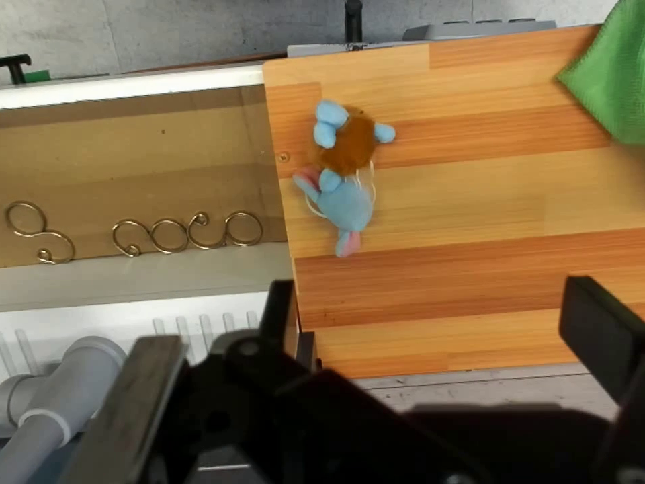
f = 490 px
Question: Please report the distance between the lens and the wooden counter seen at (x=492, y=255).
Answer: It's 34.7 cm away.

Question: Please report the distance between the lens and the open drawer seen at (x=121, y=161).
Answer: It's 45.6 cm away.

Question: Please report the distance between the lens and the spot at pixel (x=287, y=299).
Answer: It's 13.9 cm away.

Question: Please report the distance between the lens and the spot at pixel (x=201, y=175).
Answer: It's 45.6 cm away.

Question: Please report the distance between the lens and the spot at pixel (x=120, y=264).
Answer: It's 47.2 cm away.

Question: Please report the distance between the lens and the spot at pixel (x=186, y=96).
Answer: It's 42.8 cm away.

